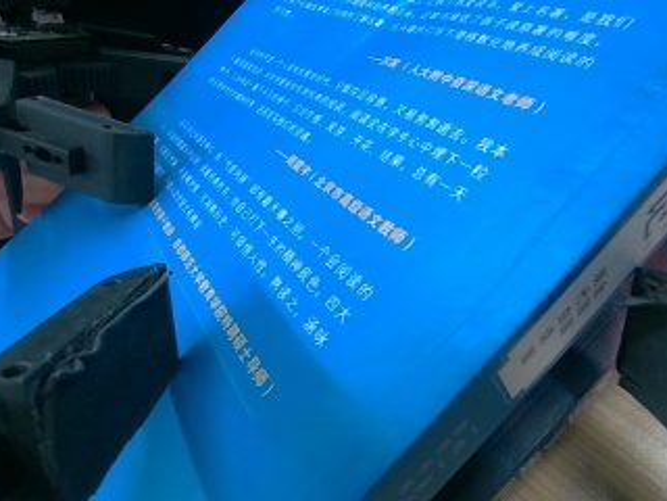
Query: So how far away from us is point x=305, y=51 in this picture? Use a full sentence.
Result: From the lens, point x=305, y=51 is about 141 mm away.
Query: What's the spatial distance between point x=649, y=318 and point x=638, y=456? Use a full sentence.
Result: distance from point x=649, y=318 to point x=638, y=456 is roughly 86 mm
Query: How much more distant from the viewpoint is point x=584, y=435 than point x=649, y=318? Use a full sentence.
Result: The offset in depth of point x=584, y=435 relative to point x=649, y=318 is 69 mm.
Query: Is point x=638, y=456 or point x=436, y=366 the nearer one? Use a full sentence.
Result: Checking point x=638, y=456 against point x=436, y=366, the one with less depth is point x=436, y=366.
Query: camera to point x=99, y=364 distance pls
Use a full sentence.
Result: Along the camera's viewing axis, point x=99, y=364 is 63 mm out.
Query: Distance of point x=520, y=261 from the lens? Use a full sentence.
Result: Relative to the camera, point x=520, y=261 sits at a depth of 65 mm.
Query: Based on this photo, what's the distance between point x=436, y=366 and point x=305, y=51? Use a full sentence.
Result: A string stretched from point x=436, y=366 to point x=305, y=51 would measure 113 mm.
